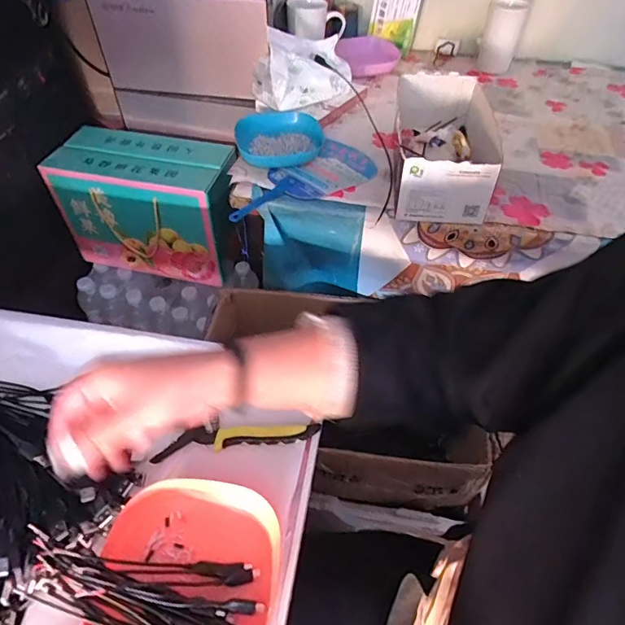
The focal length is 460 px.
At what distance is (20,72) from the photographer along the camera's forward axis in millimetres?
767

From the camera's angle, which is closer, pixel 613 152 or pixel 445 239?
pixel 445 239

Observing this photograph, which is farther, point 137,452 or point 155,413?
point 137,452

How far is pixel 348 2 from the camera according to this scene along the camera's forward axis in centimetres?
95.0

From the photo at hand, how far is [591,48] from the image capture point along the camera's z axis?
1.031 m

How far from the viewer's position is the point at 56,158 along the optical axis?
84.4 centimetres

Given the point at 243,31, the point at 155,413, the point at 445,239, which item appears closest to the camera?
the point at 155,413

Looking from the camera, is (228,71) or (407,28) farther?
(407,28)

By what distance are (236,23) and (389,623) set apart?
31.94 inches

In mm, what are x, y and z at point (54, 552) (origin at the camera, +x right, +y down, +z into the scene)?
(-196, 182, 346)

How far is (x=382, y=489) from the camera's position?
661 millimetres

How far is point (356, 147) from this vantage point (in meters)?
0.763

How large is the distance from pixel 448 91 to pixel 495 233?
10.18 inches

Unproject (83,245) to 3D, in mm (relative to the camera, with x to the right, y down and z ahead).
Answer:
(-483, -142, 961)

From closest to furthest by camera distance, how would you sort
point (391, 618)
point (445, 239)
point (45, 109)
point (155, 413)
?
point (155, 413) → point (391, 618) → point (445, 239) → point (45, 109)

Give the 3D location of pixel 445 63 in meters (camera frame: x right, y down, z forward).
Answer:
(0.281, -0.527, 0.963)

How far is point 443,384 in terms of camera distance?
0.354 meters

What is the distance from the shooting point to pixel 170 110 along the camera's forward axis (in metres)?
0.875

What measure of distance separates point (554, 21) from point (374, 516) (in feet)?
3.323

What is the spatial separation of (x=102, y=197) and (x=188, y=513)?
653mm

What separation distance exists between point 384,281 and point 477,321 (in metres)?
0.421

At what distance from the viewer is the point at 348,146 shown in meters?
0.749

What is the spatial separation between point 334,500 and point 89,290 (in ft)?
2.184
